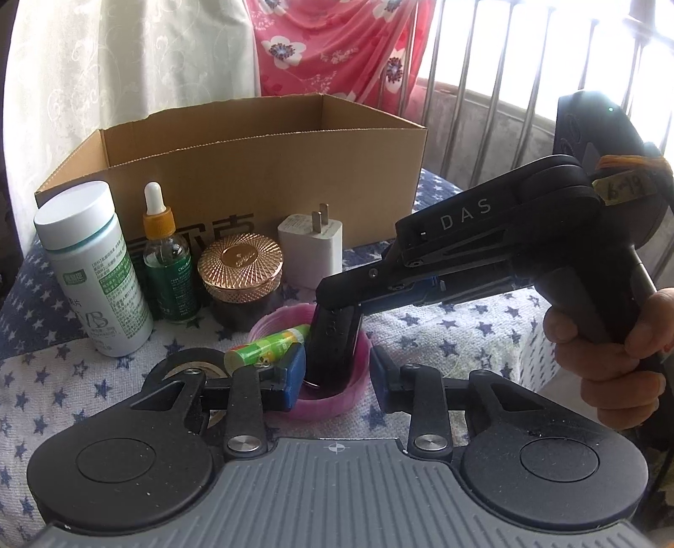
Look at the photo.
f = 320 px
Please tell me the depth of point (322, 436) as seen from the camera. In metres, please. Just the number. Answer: 0.152
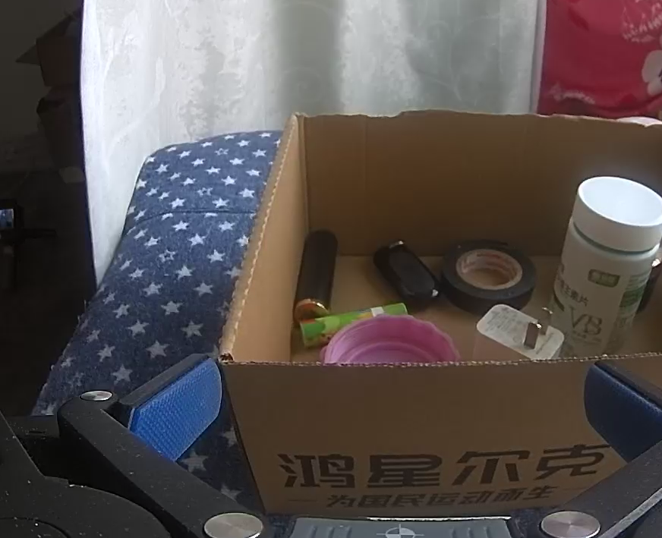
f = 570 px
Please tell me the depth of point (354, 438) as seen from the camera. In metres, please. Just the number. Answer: 0.211
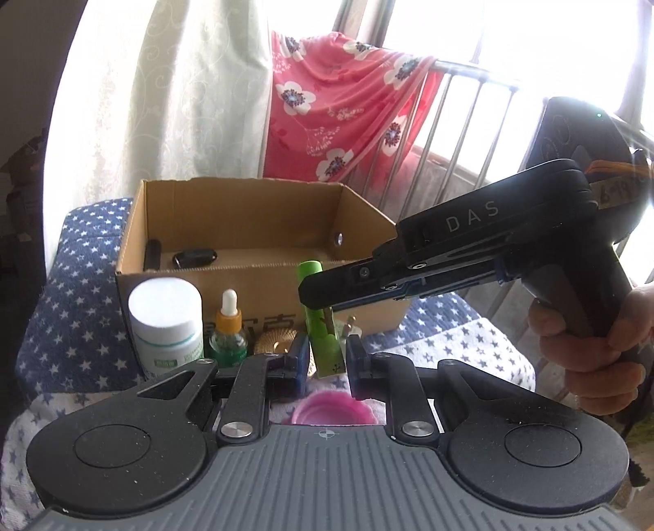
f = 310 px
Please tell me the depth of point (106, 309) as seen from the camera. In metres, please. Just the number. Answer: 0.282
